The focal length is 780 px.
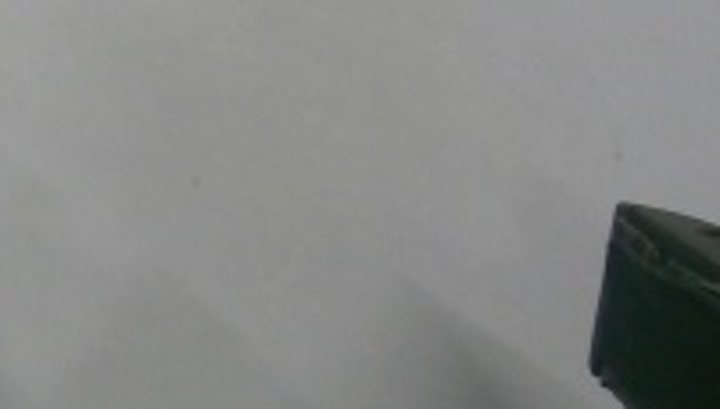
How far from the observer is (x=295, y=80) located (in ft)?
0.471

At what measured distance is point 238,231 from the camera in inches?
5.14

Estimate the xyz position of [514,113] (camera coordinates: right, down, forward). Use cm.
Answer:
(2.8, -1.7, 15.1)

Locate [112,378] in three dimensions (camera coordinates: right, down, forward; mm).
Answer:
(-38, 27, 117)

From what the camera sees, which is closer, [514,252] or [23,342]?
[23,342]

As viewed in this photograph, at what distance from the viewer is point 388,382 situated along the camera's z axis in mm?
127

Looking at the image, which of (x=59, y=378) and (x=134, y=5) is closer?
(x=59, y=378)

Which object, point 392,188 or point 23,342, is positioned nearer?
point 23,342

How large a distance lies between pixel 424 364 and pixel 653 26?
8.4 centimetres

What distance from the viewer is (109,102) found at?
134 millimetres

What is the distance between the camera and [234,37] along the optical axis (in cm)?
14.4

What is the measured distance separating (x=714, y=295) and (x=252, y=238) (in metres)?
0.072

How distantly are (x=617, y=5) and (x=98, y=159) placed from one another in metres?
0.107

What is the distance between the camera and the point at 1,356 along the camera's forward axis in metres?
0.114

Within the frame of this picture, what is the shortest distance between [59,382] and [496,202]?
8.0 centimetres

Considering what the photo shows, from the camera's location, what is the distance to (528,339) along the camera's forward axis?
0.441ft

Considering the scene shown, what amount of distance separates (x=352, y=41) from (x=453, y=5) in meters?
0.022

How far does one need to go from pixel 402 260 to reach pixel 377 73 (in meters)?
0.036

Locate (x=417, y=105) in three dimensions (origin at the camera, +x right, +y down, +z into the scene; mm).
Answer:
(10, -18, 147)

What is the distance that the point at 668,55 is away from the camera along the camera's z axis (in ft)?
0.535

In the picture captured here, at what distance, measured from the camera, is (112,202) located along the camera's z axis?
0.128 metres
